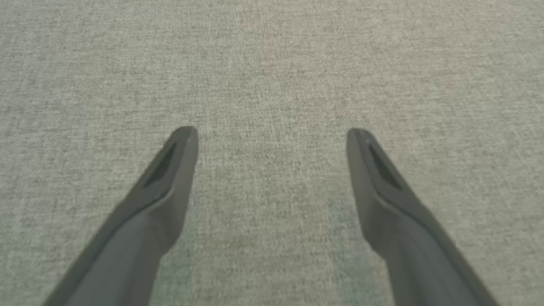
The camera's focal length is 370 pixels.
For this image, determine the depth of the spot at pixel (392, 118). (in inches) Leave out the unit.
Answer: 5.5
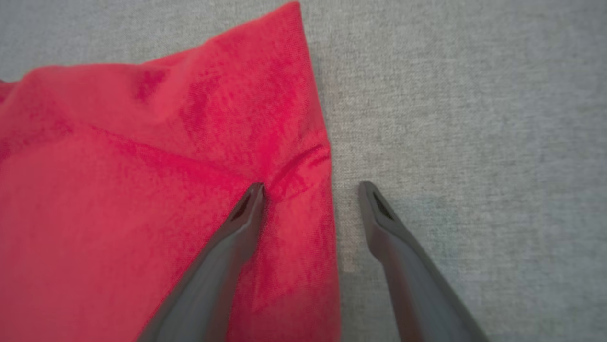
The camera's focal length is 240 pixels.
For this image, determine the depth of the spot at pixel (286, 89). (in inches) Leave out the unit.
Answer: 3.6
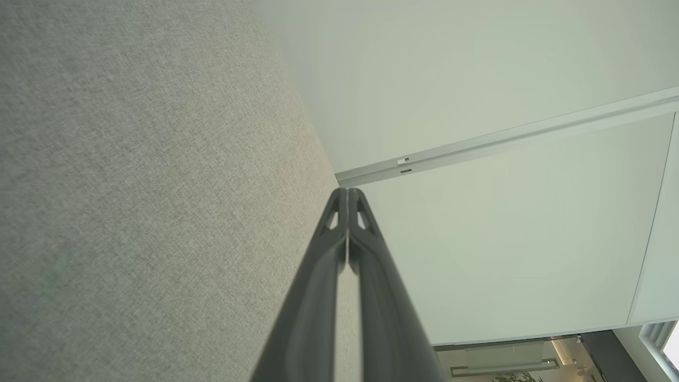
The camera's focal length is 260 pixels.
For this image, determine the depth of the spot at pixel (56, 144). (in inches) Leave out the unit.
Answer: 4.6
